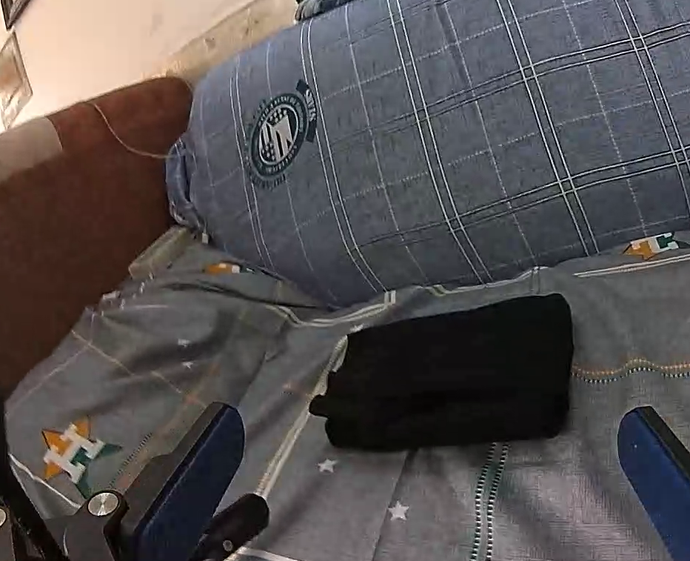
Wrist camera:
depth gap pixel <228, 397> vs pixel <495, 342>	0.227 meters
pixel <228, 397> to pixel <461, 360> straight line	0.347 meters
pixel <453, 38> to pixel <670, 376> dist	0.508 meters
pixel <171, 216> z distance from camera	0.911 meters
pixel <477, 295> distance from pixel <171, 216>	0.661 meters
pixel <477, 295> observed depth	0.560 meters
